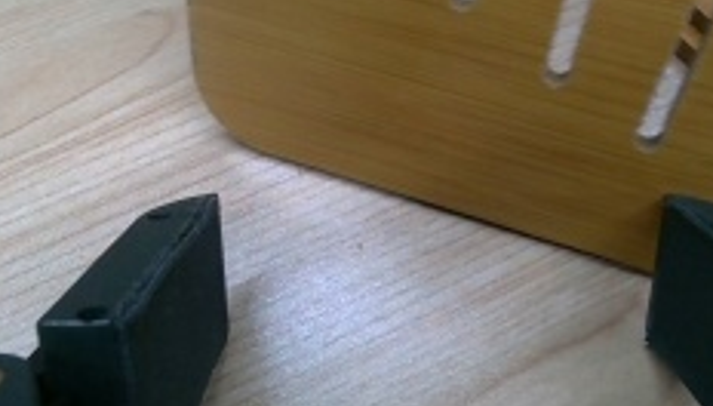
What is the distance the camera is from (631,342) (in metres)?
0.103

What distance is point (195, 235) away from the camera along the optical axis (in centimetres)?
7.9

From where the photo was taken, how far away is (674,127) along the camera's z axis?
0.279 ft

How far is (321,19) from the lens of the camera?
10.0 cm

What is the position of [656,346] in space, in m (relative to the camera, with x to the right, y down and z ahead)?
(0.046, 0.022, 0.101)

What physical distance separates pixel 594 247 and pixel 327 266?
1.74 inches

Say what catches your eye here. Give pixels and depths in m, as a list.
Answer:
- upright board (459, 96): 0.101 m

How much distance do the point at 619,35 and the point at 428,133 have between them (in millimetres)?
35

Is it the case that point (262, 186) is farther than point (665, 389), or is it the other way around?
point (262, 186)

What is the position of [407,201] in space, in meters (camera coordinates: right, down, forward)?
(0.009, 0.000, 0.117)

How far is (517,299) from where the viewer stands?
0.107m

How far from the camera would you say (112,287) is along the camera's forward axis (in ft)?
0.216

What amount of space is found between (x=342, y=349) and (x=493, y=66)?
4.9 cm

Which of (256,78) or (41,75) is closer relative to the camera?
(256,78)

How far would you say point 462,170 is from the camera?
0.108 metres

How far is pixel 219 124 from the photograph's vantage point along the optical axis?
0.127 meters

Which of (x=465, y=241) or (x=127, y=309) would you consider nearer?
(x=127, y=309)

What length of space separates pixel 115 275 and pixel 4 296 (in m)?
0.054
